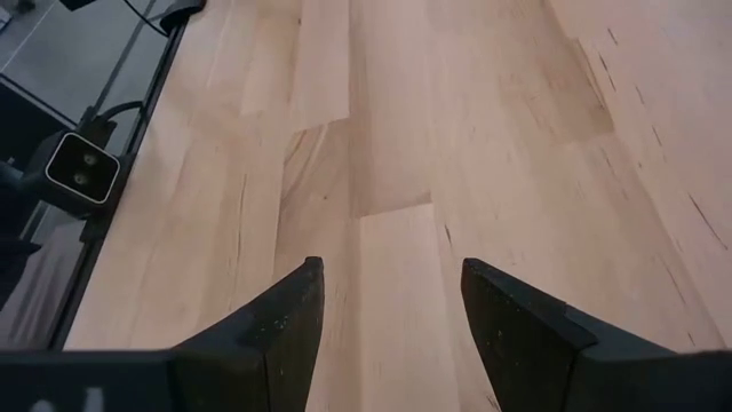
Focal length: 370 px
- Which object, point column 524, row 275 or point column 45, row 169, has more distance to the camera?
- Point column 45, row 169.
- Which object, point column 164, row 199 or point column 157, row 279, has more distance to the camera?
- Point column 164, row 199.
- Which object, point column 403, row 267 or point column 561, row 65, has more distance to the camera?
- Point column 561, row 65.
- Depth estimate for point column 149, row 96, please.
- Around 36 cm.
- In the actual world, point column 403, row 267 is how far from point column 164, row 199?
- Around 19 cm.
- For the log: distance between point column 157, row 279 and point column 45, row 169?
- Around 11 cm.
